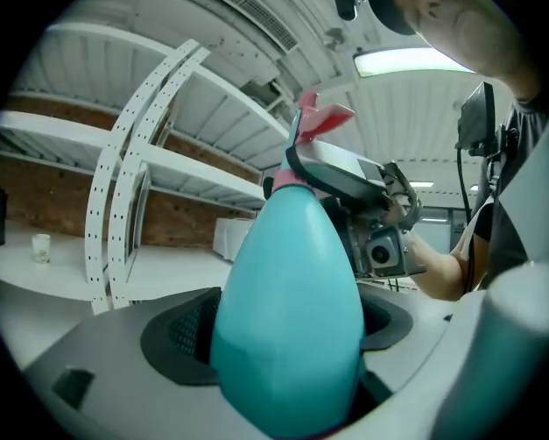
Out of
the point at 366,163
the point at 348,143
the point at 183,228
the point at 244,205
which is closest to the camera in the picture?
the point at 366,163

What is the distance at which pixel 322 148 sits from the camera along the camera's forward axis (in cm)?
7.8

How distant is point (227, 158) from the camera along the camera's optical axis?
1.12 meters

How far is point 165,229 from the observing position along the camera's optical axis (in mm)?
822

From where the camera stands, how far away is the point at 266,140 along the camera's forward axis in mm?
850

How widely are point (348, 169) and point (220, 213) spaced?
1.20m

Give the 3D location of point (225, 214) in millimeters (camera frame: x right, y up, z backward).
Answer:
(-452, 53, -1189)

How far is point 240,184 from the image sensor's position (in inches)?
20.81

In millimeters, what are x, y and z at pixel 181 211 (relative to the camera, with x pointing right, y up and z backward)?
(-711, 65, -906)

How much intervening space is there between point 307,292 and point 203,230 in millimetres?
1160

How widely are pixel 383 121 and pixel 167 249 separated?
9.036 feet

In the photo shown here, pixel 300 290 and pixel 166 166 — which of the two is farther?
pixel 166 166

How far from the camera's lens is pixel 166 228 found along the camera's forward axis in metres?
0.83

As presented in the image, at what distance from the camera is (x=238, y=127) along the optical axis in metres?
0.74

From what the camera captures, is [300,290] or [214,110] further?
[214,110]

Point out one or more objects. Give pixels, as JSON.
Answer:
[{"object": "bottle", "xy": [287, 347]}]

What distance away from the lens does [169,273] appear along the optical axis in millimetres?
439

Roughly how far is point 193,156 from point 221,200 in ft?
1.44
